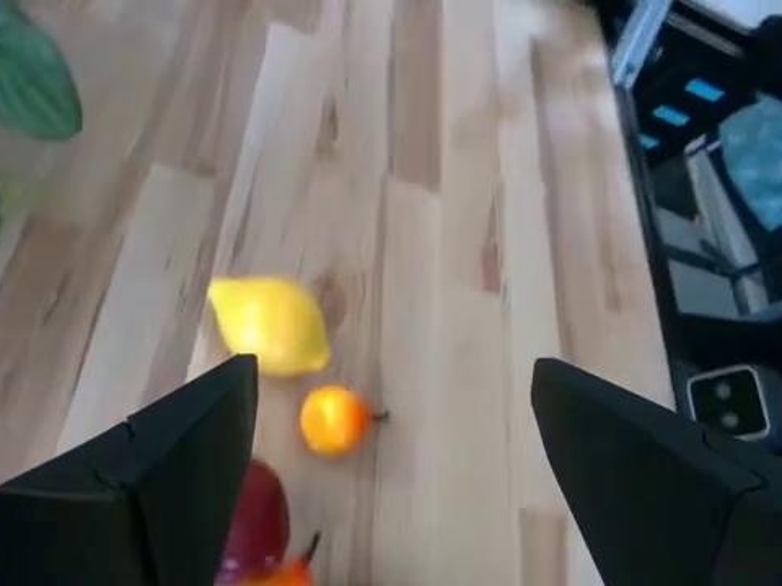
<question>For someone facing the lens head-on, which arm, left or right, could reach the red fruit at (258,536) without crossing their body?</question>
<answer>right</answer>
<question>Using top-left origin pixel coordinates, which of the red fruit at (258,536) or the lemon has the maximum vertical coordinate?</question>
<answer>the red fruit</answer>
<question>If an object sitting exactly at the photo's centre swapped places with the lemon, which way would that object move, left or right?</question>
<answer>left</answer>
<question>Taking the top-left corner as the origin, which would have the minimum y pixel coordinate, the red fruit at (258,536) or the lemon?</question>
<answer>the lemon</answer>
